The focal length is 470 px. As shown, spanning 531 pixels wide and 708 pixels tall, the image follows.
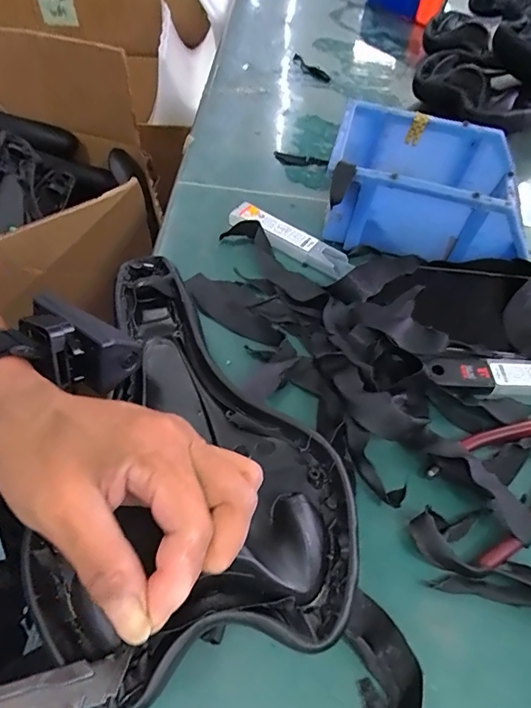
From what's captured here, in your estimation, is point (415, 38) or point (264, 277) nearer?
point (264, 277)

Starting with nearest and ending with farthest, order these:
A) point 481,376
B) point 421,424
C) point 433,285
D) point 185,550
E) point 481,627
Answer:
1. point 185,550
2. point 481,627
3. point 421,424
4. point 481,376
5. point 433,285

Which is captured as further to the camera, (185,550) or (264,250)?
(264,250)

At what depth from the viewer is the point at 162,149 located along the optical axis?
2.774 ft

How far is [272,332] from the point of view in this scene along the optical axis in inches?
13.52

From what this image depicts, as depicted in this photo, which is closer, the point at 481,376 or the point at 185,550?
the point at 185,550

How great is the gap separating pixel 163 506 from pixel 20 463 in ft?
0.195

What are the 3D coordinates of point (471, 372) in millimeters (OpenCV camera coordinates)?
(147, 14, 335)

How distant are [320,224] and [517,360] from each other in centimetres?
20.6

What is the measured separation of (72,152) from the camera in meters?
0.846

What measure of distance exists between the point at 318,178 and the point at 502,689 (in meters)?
0.432

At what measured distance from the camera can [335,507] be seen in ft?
0.774

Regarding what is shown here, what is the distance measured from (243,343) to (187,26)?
36.41 inches

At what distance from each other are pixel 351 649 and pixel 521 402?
206 mm

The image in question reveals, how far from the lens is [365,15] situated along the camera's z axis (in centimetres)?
81.4

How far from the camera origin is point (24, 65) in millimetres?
810

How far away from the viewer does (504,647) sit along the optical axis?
0.245m

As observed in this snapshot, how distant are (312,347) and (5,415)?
213mm

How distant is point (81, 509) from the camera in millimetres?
175

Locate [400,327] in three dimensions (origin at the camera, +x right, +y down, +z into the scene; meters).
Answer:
(0.099, -0.020, 0.344)

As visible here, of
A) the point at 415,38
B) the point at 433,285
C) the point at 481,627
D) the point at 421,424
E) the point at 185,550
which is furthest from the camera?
the point at 415,38

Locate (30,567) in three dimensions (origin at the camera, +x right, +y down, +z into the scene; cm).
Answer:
(-10.6, 9.6, 21.0)

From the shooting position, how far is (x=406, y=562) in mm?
265
